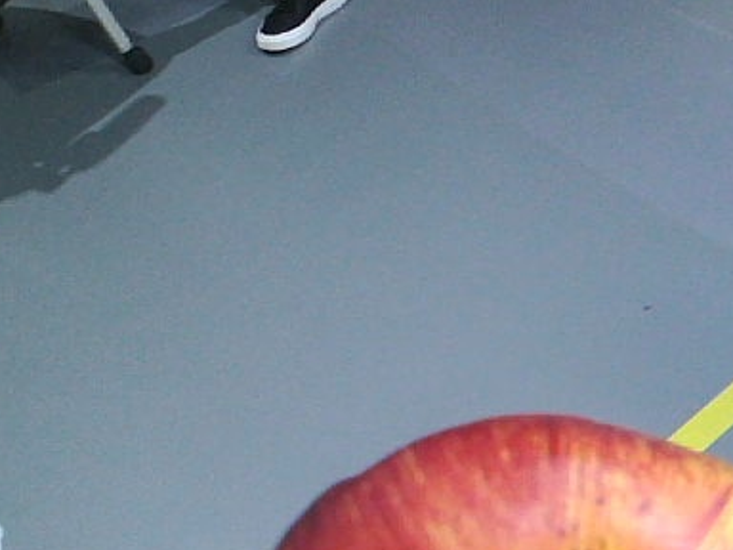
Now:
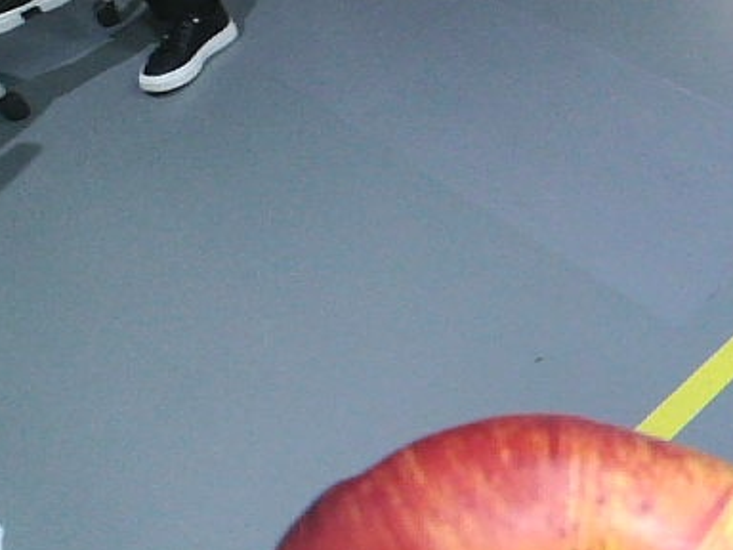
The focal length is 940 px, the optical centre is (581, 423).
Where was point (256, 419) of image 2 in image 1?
[379, 353]
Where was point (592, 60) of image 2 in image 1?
[692, 29]
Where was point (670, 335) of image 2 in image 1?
out of view
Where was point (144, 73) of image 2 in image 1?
[261, 32]
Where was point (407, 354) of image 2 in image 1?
[520, 298]
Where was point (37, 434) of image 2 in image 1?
[174, 360]
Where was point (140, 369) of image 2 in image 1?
[268, 305]
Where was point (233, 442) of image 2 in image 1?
[358, 373]
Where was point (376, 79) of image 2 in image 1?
[482, 43]
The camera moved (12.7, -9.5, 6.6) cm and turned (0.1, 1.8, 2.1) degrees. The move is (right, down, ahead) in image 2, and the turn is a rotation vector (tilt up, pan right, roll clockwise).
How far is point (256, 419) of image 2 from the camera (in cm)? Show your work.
Match in image 1: (379, 353)
Lens distortion: small
With the camera's turn undone = (379, 353) rotated by (-0.1, -1.8, -2.1) degrees = (345, 362)
Shift in x = 345 - 256 = 89 px
Pixels from centre = 345 - 581 = -236 px
Depth = (focal length * move right - pixels from centre * move ahead) / shift = (940 * 12.7 - (-236) * 6.6) / 89 = (11938 - (-1557.6)) / 89 = 13495.6 / 89 = 151.6 cm
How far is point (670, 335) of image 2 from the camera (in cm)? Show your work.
Match in image 1: out of view, so can't triangulate
Estimated depth ≈ 160.3 cm
